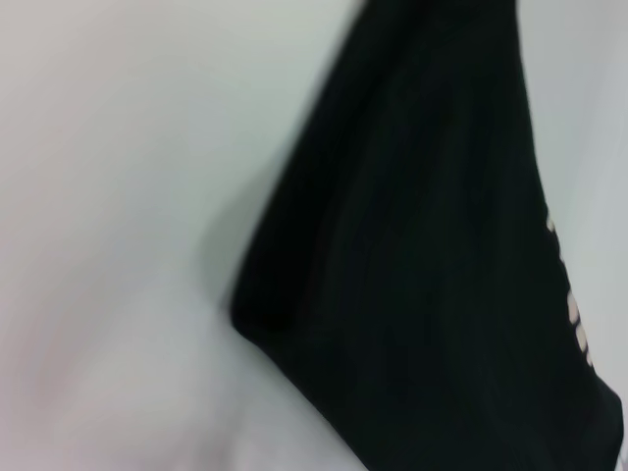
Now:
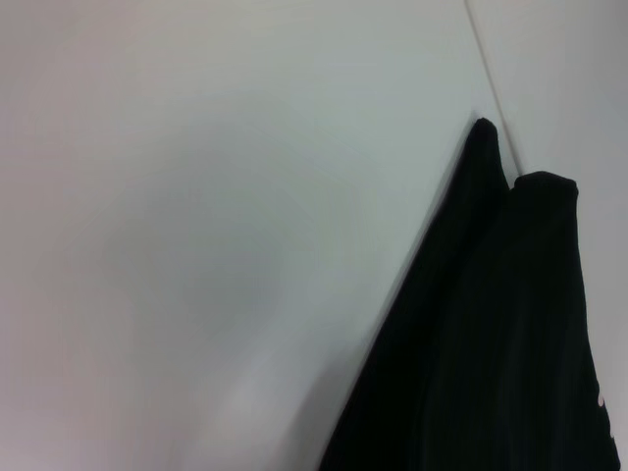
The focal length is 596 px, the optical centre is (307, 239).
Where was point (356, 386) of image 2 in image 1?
[274, 198]
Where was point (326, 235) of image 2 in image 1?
[223, 30]
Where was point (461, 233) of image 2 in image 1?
[392, 40]
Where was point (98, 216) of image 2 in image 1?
out of view
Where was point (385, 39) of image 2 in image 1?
out of view
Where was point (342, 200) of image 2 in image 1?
out of view
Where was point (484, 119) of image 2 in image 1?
out of view
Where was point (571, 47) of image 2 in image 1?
out of view
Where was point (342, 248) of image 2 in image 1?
[246, 47]
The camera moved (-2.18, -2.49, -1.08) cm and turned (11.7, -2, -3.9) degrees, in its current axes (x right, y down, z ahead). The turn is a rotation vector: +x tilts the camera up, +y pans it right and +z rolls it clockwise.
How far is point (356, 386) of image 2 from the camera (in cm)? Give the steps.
In image 1: (274, 198)
Lens distortion: small
Corrected for the turn = (274, 198) rotated by (-11.7, 2, 3.9) degrees = (293, 319)
Shift in y = 319 − 386 = -67 px
Pixels from centre = 319 − 239 = 80 px
Depth = (focal length × move down − pixels from centre × move ahead) ÷ shift = (596 × (-2.49) − 80 × (-1.08)) ÷ (-67) = (-1484.04 − (-86.4)) ÷ (-67) = -1397.64 ÷ (-67) = 20.9 cm
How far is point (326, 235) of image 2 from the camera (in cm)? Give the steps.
In image 1: (223, 30)
Lens distortion: small
Corrected for the turn = (223, 30) rotated by (-11.7, 2, 3.9) degrees = (257, 155)
Shift in y = 155 − 235 = -80 px
Pixels from centre = 155 − 239 = -84 px
Depth = (focal length × move down − pixels from centre × move ahead) ÷ shift = (596 × (-2.49) − (-84) × (-1.08)) ÷ (-80) = (-1484.04 − 90.72) ÷ (-80) = -1574.76 ÷ (-80) = 19.7 cm
